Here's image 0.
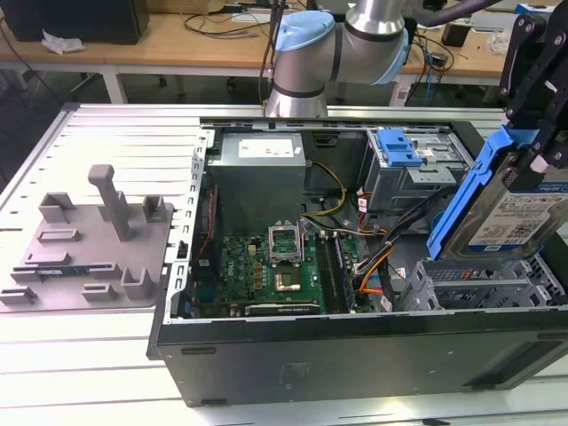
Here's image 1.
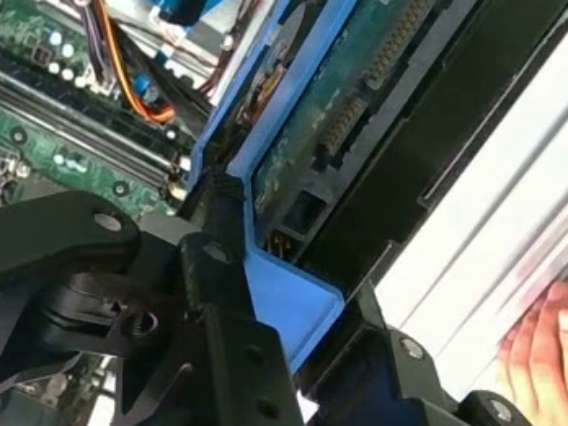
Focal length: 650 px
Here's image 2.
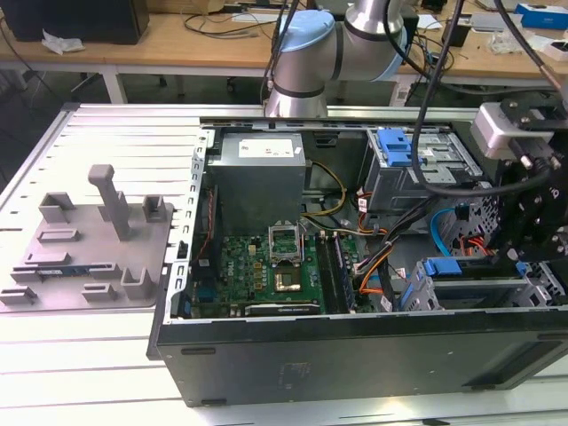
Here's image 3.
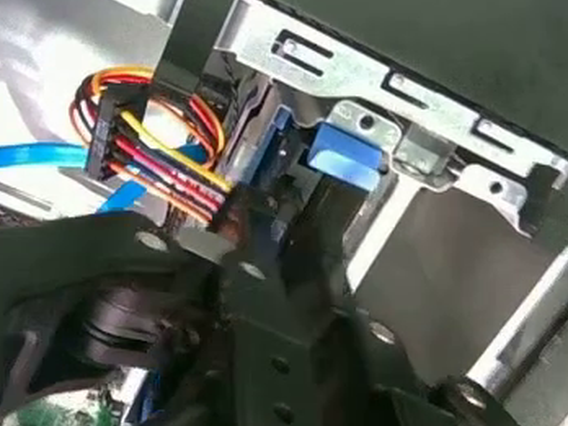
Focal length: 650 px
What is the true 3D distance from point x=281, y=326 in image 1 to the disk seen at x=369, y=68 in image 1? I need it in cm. about 5.1cm
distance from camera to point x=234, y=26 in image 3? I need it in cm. about 13.4cm
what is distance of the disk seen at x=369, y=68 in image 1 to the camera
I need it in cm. about 12.6cm
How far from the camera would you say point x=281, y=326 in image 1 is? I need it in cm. about 12.6cm
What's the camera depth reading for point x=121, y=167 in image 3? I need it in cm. about 16.4cm
